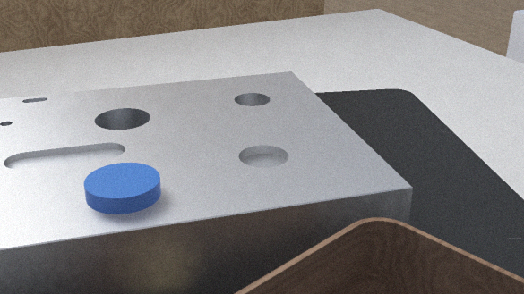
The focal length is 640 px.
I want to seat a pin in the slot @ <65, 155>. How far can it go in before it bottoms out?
4 mm
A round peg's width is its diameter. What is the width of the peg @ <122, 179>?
32 mm
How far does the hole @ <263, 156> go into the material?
5 mm
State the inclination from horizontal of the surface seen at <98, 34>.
90 deg
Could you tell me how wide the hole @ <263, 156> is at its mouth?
25 mm
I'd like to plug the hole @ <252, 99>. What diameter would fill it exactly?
21 mm
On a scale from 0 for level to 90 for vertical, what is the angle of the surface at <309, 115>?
0 deg
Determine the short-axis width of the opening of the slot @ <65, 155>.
19 mm
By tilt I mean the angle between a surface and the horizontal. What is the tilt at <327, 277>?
90 deg
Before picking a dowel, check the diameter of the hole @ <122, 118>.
30 mm
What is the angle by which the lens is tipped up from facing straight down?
64 deg
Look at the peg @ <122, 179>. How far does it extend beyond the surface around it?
8 mm
